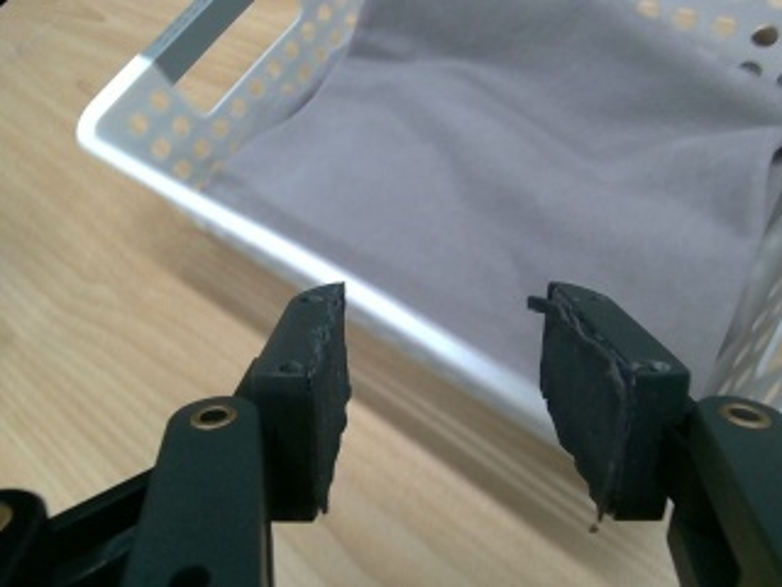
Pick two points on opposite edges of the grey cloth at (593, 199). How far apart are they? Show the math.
Real size: about 20.0 cm
Edges: (338, 64), (744, 280)
Size in pixels = sqrt((744 - 338)^2 + (280 - 64)^2) = 460 px
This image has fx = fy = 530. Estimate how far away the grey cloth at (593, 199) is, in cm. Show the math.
Distance = focal length * real size / size in pixels = 530 * 20.0 / 460 = 23.0 cm
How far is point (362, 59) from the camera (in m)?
0.257
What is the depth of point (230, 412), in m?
0.070
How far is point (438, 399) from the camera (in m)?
0.205
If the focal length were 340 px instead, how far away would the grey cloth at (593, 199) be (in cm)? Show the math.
Distance = focal length * real size / size in pixels = 340 * 20.0 / 460 = 14.8 cm
